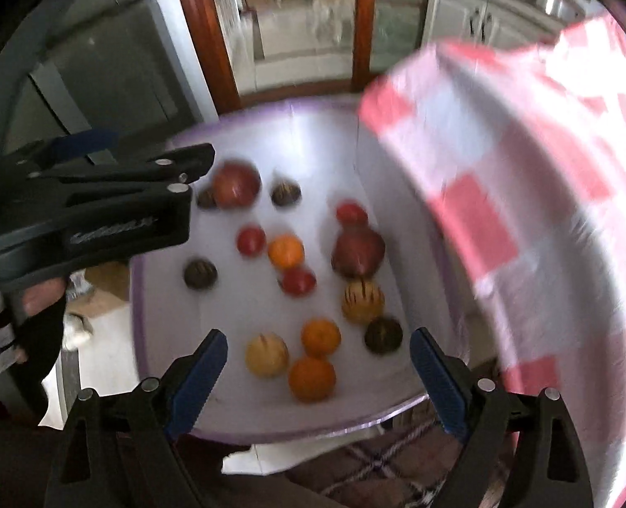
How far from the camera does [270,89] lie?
1278mm

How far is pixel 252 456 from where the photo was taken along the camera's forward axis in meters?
0.61

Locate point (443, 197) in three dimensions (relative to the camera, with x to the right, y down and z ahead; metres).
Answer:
(0.077, -0.035, 0.136)

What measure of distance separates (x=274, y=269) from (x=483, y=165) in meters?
0.24

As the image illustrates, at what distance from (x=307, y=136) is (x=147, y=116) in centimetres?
123.4

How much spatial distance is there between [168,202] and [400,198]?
21.5 centimetres

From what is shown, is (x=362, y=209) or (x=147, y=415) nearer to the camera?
(x=147, y=415)

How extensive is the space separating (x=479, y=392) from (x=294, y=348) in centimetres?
22.0

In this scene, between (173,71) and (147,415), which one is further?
(173,71)

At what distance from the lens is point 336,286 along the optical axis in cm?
28.7

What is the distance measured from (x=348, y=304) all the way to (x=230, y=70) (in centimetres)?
129.7

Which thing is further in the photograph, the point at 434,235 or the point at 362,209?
the point at 362,209

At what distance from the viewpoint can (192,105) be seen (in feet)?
3.45

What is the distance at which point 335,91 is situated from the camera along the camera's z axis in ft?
4.02

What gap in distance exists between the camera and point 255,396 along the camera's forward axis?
23.8 cm

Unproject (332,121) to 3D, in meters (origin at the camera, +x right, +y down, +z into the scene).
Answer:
(0.024, -0.165, 0.289)

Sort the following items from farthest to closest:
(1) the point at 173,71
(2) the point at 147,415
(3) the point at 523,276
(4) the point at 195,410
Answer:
(1) the point at 173,71
(3) the point at 523,276
(4) the point at 195,410
(2) the point at 147,415

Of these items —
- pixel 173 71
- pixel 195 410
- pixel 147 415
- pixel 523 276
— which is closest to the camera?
pixel 147 415

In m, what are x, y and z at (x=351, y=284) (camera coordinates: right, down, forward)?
(0.038, 0.031, 0.253)

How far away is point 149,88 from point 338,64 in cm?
121.0

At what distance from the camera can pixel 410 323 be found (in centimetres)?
25.4

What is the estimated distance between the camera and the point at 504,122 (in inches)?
3.83

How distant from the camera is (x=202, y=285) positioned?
0.891 ft
